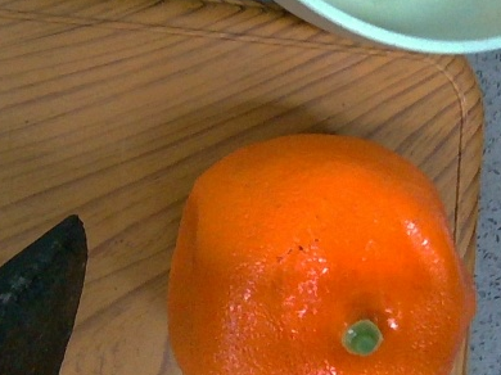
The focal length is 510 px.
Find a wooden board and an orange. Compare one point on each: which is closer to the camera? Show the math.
Wooden board: pixel (10, 103), depth ~ 13.6 cm
Orange: pixel (321, 290), depth ~ 9.7 cm
Compare the depths: 9.7 < 13.6
Closer: orange
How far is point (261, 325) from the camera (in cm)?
9.6
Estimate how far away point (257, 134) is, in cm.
15.3
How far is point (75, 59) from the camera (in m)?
0.14
